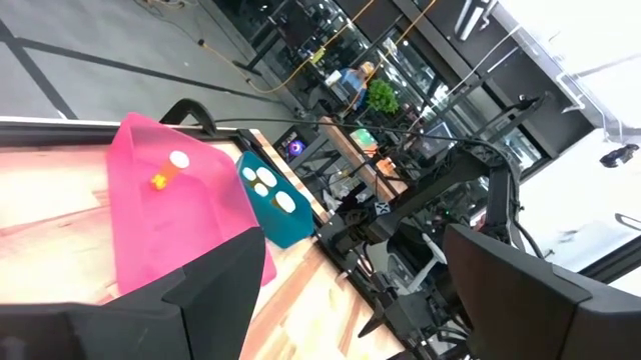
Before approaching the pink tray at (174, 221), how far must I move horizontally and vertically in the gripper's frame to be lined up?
Left: 227 mm / down: 156 mm

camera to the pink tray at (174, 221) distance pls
467 mm

